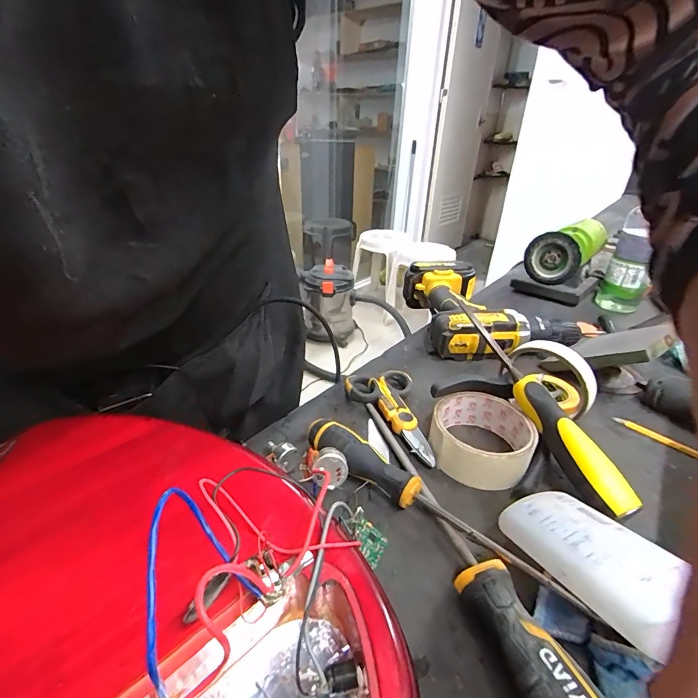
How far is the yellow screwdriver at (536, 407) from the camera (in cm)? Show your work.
Opposite edges: (466, 304), (606, 514)
Physical span parallel to the image plane ≈ 23.8 cm
Apparent span = √((606 - 466)² + (514 - 304)²) = 252 px
Focal length ≈ 380 px
Depth = focal length · physical span / apparent span = 380 · 23.8 / 252 = 35.9 cm
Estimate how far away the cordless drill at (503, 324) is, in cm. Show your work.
Opposite edges: (405, 273), (583, 336)
Physical span parallel to the image plane ≈ 27.6 cm
Apparent span = √((583 - 405)² + (336 - 273)²) = 189 px
Depth = focal length · physical span / apparent span = 380 · 27.6 / 189 = 55.5 cm
